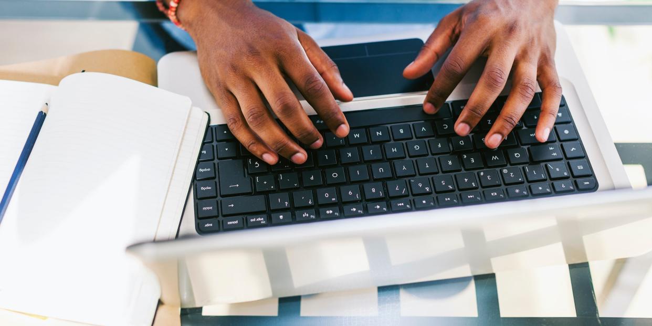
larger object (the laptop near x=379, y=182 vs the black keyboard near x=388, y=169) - The laptop
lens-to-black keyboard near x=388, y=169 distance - 363 mm
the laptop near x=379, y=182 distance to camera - 358 mm
